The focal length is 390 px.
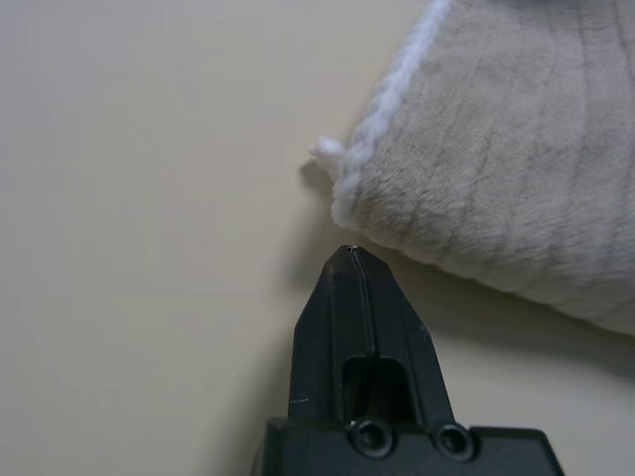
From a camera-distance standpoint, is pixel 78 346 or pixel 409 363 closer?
pixel 409 363

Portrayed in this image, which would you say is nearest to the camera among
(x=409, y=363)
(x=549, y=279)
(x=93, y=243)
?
(x=409, y=363)

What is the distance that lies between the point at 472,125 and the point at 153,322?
129 mm

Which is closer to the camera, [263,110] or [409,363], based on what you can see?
[409,363]

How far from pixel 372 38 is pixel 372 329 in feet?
0.59

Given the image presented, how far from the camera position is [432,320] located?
138mm

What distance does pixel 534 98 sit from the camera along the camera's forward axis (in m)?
0.13

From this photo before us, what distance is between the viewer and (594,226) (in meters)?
0.11

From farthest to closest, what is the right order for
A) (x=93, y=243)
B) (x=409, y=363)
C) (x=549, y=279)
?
1. (x=93, y=243)
2. (x=549, y=279)
3. (x=409, y=363)

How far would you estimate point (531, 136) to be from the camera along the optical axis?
0.12 m

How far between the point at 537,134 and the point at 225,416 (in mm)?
132

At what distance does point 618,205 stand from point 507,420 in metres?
0.07

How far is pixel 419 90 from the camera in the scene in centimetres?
12.9

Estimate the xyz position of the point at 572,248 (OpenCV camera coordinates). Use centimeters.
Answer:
(7.2, 0.2, 11.0)

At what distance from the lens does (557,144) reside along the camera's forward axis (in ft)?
0.39

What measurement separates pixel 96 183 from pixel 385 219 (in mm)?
138

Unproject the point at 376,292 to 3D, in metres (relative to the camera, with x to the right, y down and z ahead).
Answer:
(0.014, 0.012, 0.094)

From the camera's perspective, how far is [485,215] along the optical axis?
0.372 feet

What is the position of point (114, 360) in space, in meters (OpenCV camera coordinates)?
(-0.071, 0.042, 0.137)

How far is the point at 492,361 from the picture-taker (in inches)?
5.10

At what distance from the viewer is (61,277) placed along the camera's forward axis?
0.16 m

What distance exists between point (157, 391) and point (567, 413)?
0.431ft
